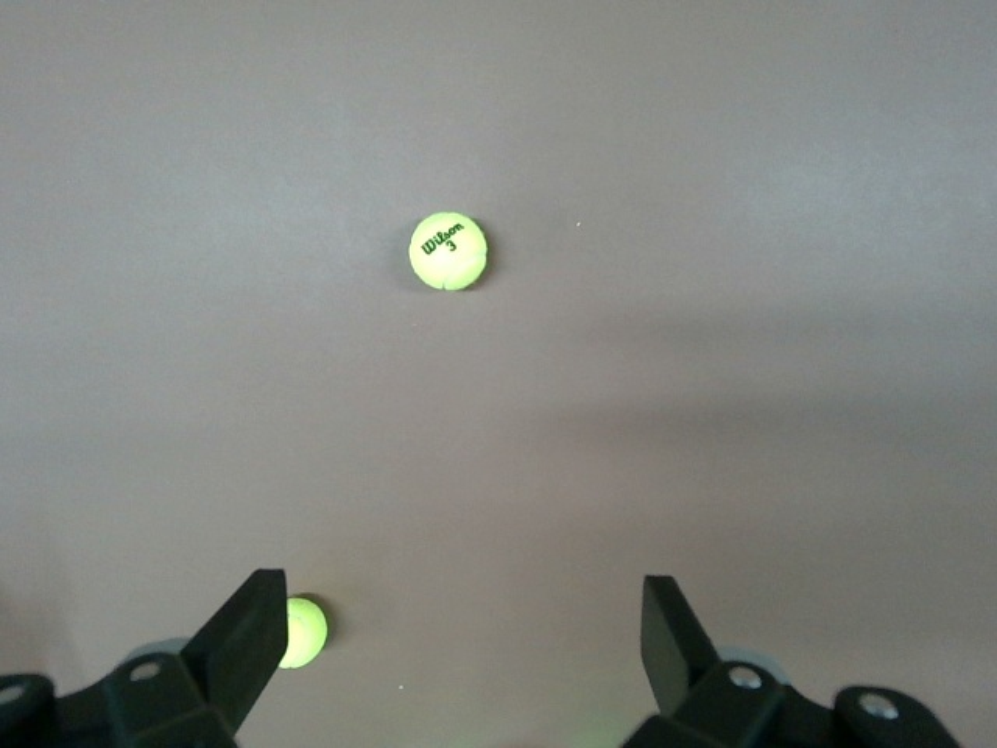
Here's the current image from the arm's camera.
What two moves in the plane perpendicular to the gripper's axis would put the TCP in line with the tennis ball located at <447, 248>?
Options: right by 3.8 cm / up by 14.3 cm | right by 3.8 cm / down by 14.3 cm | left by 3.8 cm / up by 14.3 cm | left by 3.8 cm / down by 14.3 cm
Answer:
left by 3.8 cm / up by 14.3 cm
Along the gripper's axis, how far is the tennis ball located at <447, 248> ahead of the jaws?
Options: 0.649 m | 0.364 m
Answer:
0.364 m
